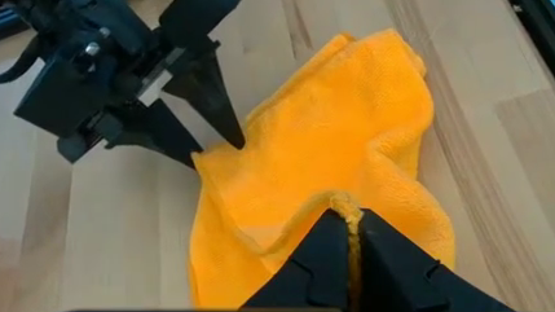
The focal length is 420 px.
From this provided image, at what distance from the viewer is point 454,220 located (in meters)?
0.279

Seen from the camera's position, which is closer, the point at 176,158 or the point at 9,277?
the point at 176,158

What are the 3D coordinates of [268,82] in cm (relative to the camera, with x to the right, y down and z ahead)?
(-0.8, -6.8, 38.8)

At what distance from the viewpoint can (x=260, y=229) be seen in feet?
0.973

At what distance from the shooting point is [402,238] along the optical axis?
84mm

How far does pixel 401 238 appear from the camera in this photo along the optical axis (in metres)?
0.084

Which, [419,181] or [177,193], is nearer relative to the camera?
[419,181]

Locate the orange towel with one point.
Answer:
(340, 203)

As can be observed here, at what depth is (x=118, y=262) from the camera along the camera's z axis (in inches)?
14.01

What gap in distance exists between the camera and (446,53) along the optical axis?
1.114ft

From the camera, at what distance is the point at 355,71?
323 millimetres

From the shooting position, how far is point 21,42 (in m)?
0.546

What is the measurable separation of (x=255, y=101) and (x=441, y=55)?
16.6 centimetres

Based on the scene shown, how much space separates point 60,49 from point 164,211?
0.531ft

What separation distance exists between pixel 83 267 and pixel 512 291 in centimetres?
33.1

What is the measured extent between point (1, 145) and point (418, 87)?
0.434 m

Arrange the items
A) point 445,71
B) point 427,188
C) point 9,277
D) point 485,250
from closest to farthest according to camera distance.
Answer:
point 485,250
point 427,188
point 445,71
point 9,277

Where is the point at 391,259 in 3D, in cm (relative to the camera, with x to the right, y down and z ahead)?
(2.1, 1.9, 7.4)
